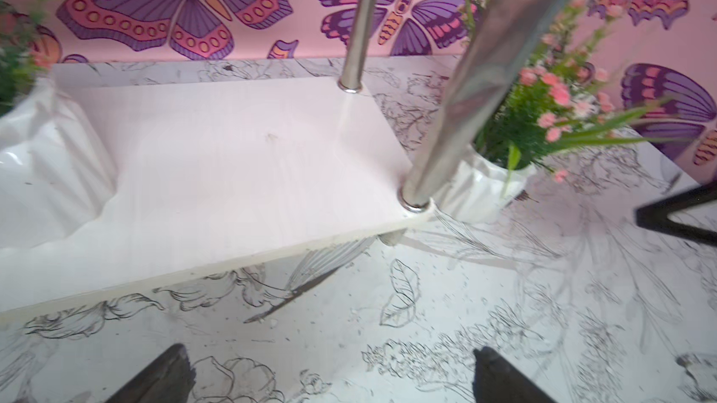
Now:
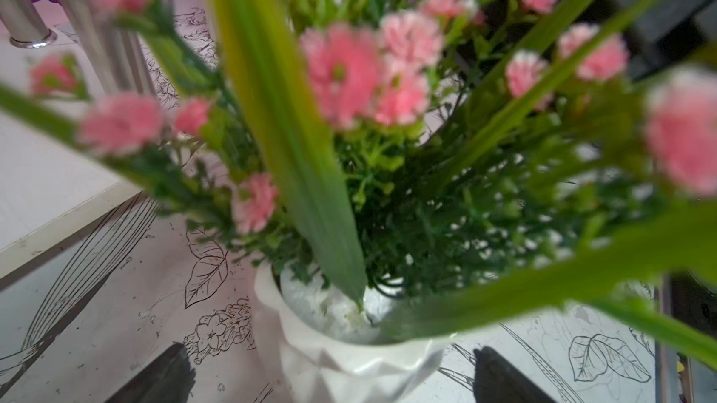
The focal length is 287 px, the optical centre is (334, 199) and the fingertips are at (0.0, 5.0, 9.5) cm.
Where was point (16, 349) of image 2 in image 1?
[282, 287]
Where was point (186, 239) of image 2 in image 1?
[390, 270]
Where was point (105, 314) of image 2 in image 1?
[331, 295]
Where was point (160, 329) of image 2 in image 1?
[361, 329]
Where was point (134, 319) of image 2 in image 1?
[347, 311]
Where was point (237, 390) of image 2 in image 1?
out of view
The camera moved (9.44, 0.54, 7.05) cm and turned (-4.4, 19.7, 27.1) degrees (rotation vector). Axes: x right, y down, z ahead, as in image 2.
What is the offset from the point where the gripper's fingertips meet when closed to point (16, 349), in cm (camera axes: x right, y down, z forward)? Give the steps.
Same point in image 1: (282, 287)
Lens distortion: small
Without the rotation = (282, 287) rotated by (4.4, -19.7, -27.1) degrees = (223, 311)
Shift in x = 223 - 16 = 207 px
Pixels from centre = 223 - 334 = -111 px
Depth = (focal length × move right - pixels from centre × move ahead) / shift = (287 × 9.44 - (-111) × 7.05) / 207 = (2709.28 - (-782.55)) / 207 = 3491.83 / 207 = 16.9 cm
Right of the camera ≈ -18.8 cm
Down from the camera ≈ 8.4 cm
Offset = (right, down, depth) - fingertips = (-18.8, 8.4, 16.9) - (0.0, 5.0, 9.5) = (-18.8, 3.4, 7.4) cm
Between the fingers? no
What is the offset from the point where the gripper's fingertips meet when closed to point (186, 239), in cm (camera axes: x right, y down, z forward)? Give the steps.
Same point in image 1: (390, 270)
Lens distortion: small
Without the rotation = (390, 270) rotated by (4.4, -19.7, -27.1) degrees = (314, 237)
Shift in x = 314 - 186 = 128 px
Pixels from centre = 314 - 334 = -20 px
Depth = (focal length × move right - pixels from centre × move ahead) / shift = (287 × 9.44 - (-20) × 7.05) / 128 = (2709.28 - (-141)) / 128 = 2850.28 / 128 = 22.3 cm
Right of the camera ≈ -11.4 cm
Down from the camera ≈ 2.9 cm
Offset = (right, down, depth) - fingertips = (-11.4, 2.9, 22.3) - (0.0, 5.0, 9.5) = (-11.4, -2.1, 12.8) cm
Between the fingers? no
